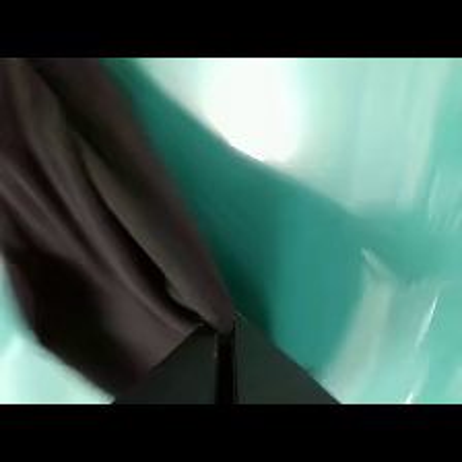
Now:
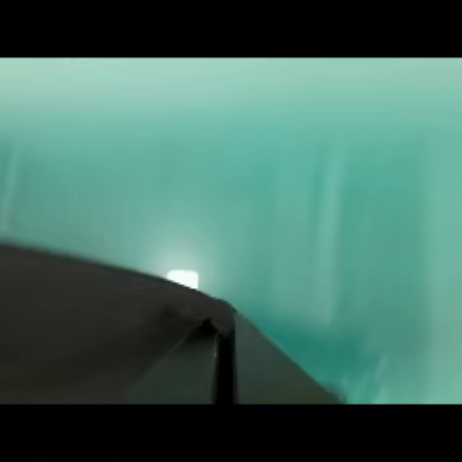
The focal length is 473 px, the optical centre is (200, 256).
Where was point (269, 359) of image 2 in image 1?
on the gripper
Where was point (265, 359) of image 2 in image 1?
on the gripper
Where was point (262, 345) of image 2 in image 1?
on the gripper
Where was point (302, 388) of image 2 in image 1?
on the gripper
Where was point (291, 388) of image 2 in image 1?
on the gripper
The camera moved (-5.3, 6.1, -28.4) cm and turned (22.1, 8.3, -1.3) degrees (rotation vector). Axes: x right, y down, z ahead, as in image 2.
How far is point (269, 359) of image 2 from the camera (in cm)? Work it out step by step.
Match in image 1: it moves with the camera, so can't triangulate
Depth by eye ~ 12.9 cm
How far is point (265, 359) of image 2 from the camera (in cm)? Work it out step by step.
Match in image 1: it moves with the camera, so can't triangulate
Depth by eye ~ 12.9 cm
